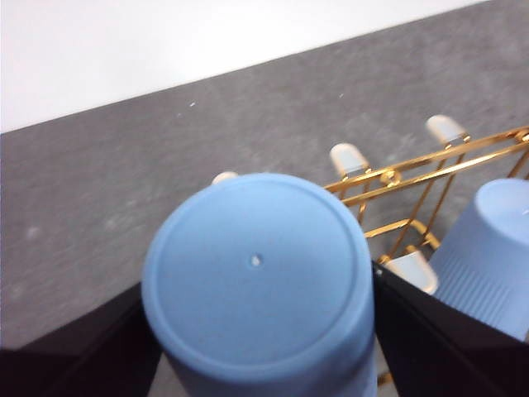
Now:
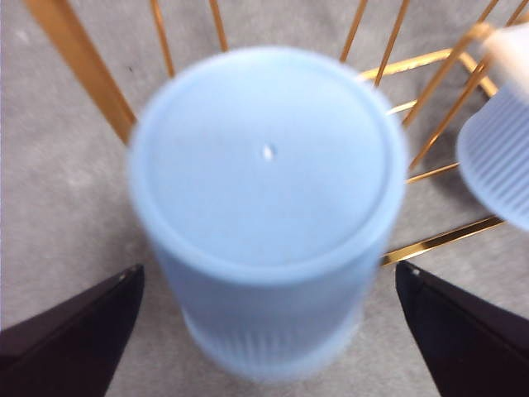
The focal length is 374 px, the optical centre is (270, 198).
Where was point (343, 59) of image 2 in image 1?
hidden
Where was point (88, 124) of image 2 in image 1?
hidden
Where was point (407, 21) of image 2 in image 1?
[375, 200]
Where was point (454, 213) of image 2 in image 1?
hidden
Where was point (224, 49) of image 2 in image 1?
hidden
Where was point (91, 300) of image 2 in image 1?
on the gripper
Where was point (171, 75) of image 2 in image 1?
hidden
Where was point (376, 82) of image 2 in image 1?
hidden
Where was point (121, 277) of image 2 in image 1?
on the gripper
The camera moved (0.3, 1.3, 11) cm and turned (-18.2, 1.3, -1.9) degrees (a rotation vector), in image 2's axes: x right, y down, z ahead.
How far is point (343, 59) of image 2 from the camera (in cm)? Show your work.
Match in image 1: hidden, so can't triangulate
Depth by eye ≈ 28.7 cm
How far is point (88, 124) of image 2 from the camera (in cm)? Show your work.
Match in image 1: hidden, so can't triangulate
Depth by eye ≈ 26.5 cm
